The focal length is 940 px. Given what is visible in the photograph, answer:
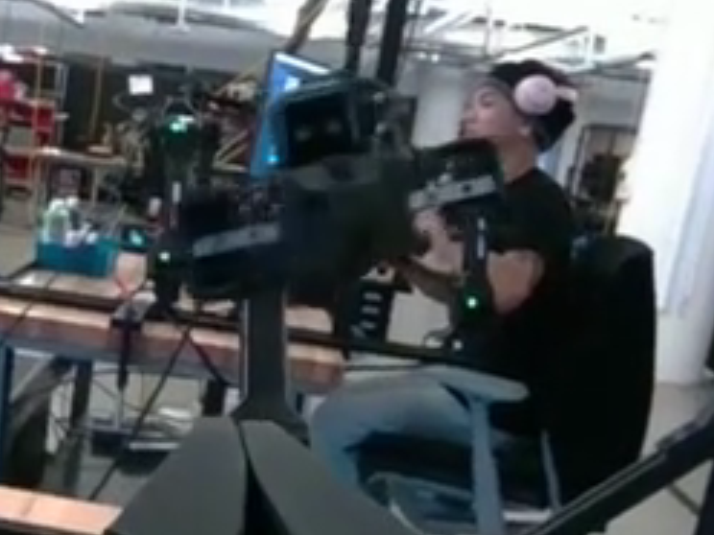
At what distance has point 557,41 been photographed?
5.428 metres

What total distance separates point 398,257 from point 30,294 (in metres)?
1.786

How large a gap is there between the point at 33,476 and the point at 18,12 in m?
3.460

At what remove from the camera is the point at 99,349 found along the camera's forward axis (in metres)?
1.963

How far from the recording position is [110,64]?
5210 mm

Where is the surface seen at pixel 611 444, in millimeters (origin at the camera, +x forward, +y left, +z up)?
(2209, -544, -396)

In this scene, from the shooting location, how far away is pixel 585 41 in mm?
5430

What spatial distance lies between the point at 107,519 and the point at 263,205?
0.489m

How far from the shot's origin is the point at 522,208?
2351 millimetres

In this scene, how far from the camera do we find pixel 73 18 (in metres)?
5.188

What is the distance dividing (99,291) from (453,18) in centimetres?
349.2

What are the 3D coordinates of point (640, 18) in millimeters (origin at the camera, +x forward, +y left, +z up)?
(5395, -1431, 1297)

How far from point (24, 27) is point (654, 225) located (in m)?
3.560

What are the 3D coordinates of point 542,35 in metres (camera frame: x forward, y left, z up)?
(5.408, -0.947, 1.236)

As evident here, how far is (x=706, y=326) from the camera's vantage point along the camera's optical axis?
519.9cm

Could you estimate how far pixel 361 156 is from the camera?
21.41 inches

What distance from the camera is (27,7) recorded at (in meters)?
5.179
